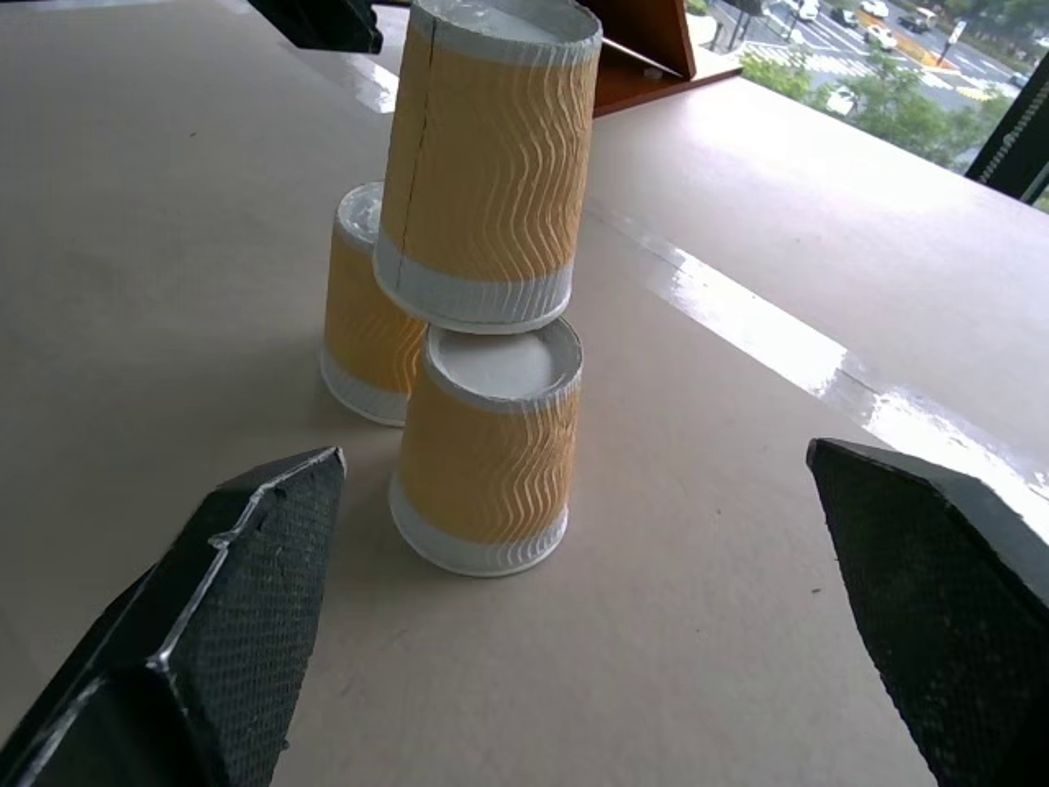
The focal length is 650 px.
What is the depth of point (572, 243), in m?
0.204
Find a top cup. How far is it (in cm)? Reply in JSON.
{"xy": [489, 140], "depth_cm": 17.3}
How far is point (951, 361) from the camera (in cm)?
37.2
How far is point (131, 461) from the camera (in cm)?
25.4
